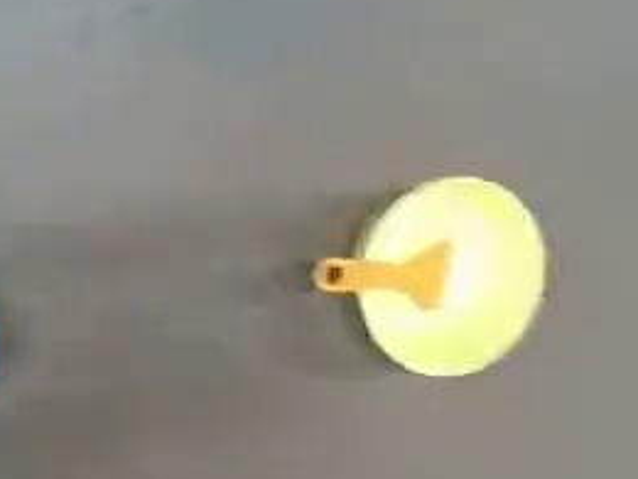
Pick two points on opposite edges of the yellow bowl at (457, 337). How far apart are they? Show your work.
Physical size ~ 11.8 cm
Opposite edges: (452, 178), (452, 374)
Size in the image = 374 - 178 = 196 px
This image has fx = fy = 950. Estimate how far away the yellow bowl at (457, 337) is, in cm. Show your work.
Distance = focal length * physical size / size in the image = 950 * 11.8 / 196 = 57.2 cm
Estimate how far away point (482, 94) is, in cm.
58.3
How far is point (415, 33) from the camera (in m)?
0.561
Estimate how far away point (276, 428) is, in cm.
60.1
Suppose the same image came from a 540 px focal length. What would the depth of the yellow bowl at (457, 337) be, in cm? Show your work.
Distance = focal length * physical size / size in the image = 540 * 11.8 / 196 = 32.5 cm
